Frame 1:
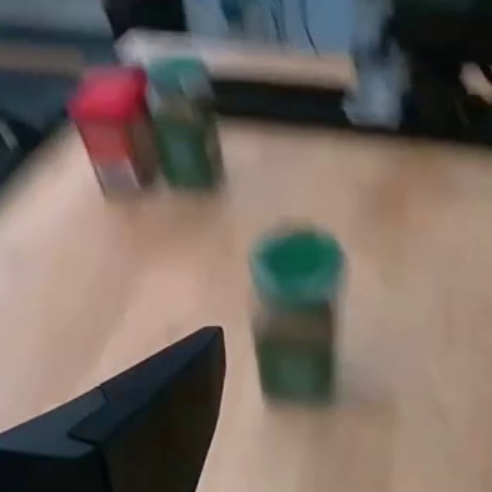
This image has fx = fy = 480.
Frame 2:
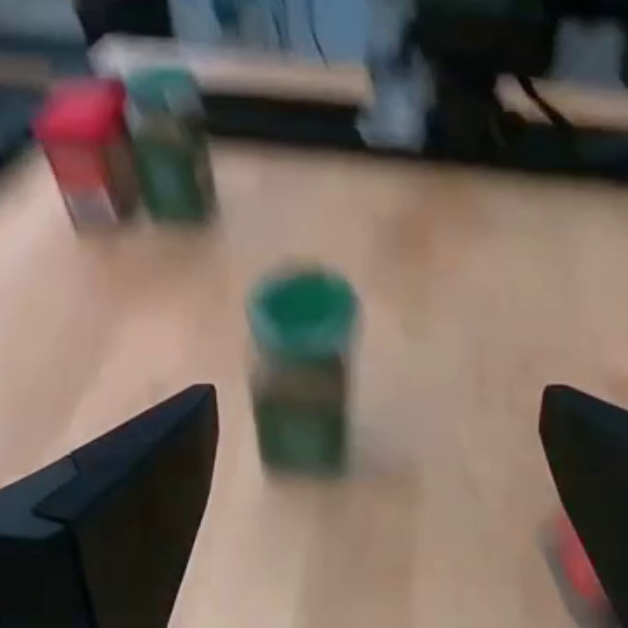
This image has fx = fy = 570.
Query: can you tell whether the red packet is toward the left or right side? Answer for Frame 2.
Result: left
